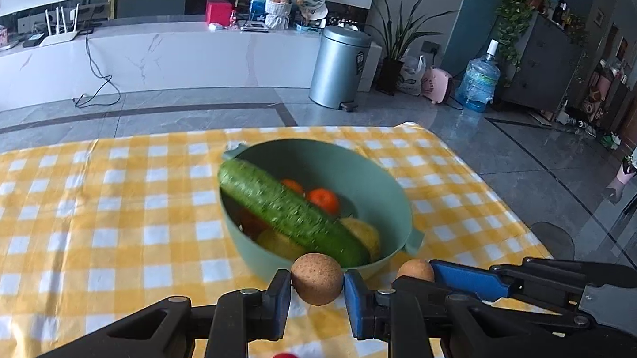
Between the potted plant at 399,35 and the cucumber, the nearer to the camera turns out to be the cucumber.
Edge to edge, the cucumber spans thirty-four millimetres.
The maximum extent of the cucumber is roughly one hundred fifty-four millimetres.
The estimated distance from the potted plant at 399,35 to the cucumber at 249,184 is one thousand nine hundred sixty millimetres.
